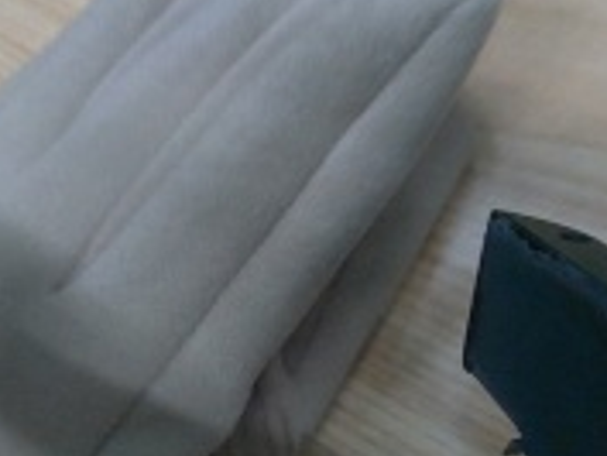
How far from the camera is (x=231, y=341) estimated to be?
0.09 m

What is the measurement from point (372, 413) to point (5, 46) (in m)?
0.13

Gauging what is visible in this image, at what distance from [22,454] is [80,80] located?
57 mm

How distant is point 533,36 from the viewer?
15.5 cm

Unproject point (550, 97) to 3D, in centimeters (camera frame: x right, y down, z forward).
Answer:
(4.3, -2.4, 14.7)

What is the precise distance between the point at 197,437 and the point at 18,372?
2.3 centimetres

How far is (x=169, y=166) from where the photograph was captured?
0.09m

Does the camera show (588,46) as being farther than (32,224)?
Yes

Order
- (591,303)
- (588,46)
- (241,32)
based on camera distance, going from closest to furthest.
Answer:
(591,303) → (241,32) → (588,46)

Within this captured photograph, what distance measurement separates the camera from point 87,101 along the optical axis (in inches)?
4.21

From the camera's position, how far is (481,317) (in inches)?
3.89

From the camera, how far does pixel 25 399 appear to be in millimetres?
85

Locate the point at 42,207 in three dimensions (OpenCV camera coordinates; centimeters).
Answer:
(-3.4, -0.3, 9.4)

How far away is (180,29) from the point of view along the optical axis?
10.7 cm

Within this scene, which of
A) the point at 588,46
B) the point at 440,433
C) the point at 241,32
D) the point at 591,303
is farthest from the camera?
the point at 588,46

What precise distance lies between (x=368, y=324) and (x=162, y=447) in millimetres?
51

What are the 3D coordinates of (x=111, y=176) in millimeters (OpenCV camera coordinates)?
(-25, -7, 94)

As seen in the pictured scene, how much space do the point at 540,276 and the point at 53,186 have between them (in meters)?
0.06

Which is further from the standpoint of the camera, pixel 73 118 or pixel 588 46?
pixel 588 46

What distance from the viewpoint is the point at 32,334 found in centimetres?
8.7

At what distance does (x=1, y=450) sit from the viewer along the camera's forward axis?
0.08 meters

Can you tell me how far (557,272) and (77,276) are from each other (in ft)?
0.18

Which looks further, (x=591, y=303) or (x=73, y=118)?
(x=73, y=118)
